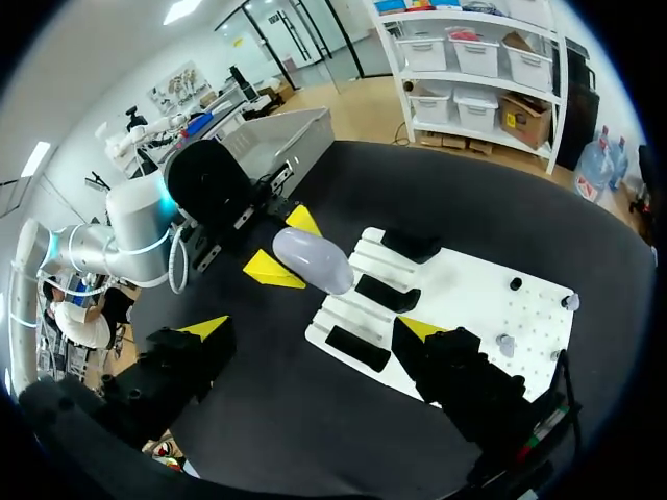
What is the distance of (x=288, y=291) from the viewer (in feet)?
0.94

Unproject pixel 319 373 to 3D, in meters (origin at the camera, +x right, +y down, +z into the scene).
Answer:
(-0.001, 0.142, 0.209)

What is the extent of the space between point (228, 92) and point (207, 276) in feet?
13.08

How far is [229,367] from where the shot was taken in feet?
0.82

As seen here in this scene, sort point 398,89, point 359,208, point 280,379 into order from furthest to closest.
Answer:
point 398,89, point 359,208, point 280,379

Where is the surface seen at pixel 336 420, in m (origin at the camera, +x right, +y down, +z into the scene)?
(0.016, 0.183, 0.172)

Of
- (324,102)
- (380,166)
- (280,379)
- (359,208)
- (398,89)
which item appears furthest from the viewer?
(324,102)

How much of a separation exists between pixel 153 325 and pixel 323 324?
0.41 metres

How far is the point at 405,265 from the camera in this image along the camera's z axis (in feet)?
0.76

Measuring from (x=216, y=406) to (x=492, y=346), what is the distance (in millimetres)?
345

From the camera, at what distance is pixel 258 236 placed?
17.8 cm

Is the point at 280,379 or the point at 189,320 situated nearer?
the point at 280,379

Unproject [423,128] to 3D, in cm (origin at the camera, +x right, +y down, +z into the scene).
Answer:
(75.3, -83.3, 132.6)

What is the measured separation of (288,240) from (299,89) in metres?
4.38

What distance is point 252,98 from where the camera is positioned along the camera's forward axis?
117.55 inches

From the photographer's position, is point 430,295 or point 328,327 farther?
point 328,327

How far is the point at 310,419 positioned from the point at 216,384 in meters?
0.15

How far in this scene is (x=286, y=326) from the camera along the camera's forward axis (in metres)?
0.26

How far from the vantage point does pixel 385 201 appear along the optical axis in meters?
0.30

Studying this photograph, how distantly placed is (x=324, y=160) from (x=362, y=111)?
6.791ft

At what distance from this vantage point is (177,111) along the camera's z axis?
2812 millimetres

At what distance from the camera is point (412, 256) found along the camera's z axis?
0.21m

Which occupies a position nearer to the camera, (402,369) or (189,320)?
(402,369)
